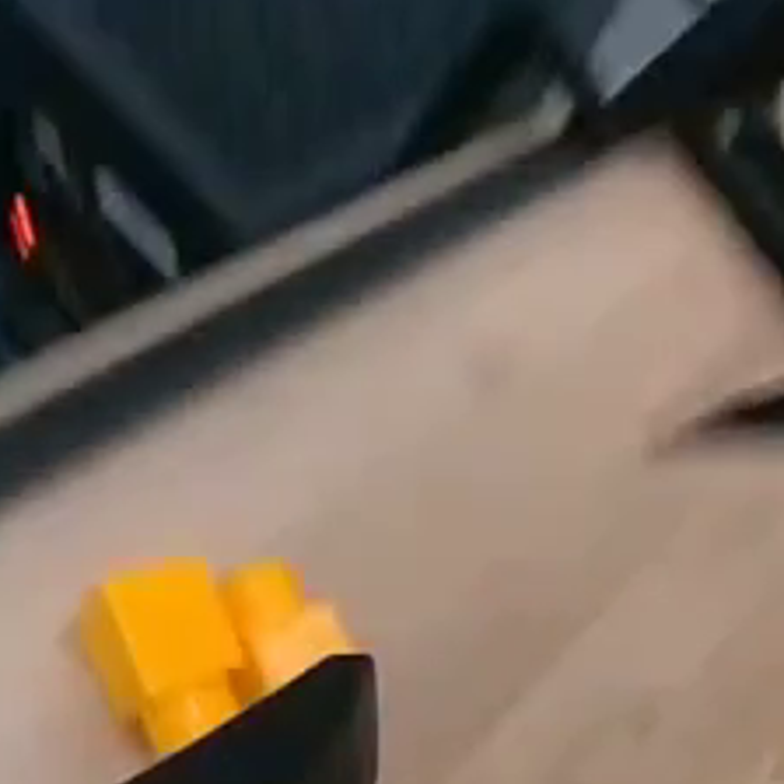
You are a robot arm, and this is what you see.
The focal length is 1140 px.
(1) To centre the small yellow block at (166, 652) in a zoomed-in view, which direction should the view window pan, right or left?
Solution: left
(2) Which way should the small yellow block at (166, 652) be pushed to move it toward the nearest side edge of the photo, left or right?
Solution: left
